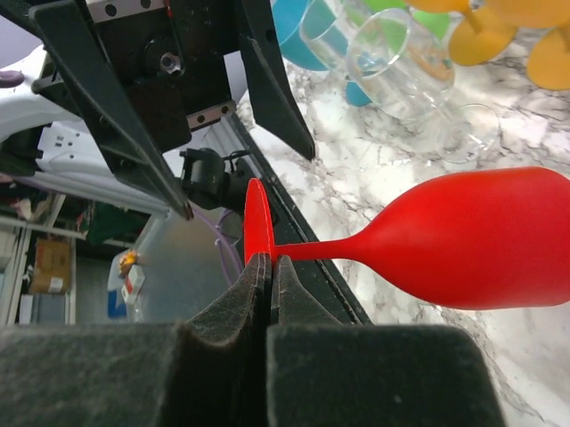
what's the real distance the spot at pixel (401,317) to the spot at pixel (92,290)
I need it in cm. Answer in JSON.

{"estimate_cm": 288.1}

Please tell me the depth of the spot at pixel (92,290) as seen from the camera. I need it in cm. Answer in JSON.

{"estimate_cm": 270.0}

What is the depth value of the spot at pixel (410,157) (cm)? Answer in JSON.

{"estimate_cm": 43.0}

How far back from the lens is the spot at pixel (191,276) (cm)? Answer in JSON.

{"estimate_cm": 74.8}

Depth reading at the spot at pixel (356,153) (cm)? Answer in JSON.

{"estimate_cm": 49.4}

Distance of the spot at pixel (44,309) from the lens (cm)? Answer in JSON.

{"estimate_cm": 205.3}

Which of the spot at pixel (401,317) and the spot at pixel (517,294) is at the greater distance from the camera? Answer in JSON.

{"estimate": "spot at pixel (401,317)"}

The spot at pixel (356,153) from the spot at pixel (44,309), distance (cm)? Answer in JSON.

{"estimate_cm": 228.9}

